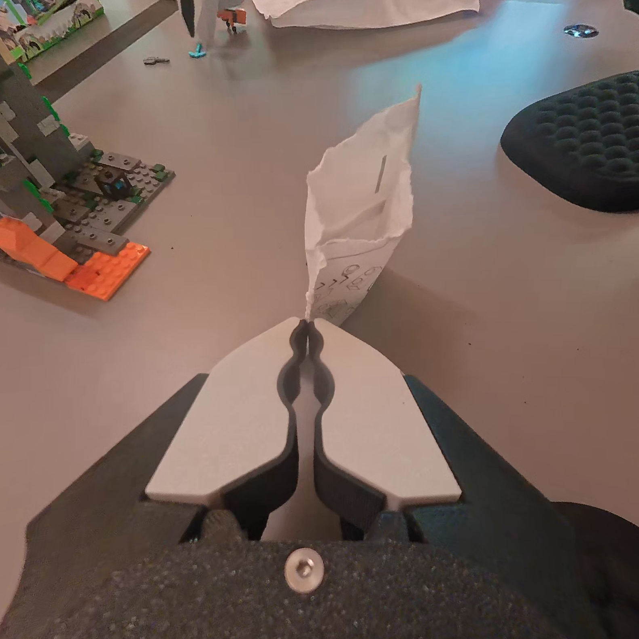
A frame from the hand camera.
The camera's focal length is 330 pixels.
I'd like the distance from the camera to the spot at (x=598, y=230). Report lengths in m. 0.237
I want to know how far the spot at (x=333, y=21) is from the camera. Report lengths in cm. 40.5
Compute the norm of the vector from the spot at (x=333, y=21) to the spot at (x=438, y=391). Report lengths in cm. 44.4
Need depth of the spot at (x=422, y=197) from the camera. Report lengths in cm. 26.0
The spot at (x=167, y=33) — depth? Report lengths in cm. 44.3
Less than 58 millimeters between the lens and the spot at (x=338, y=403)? No.
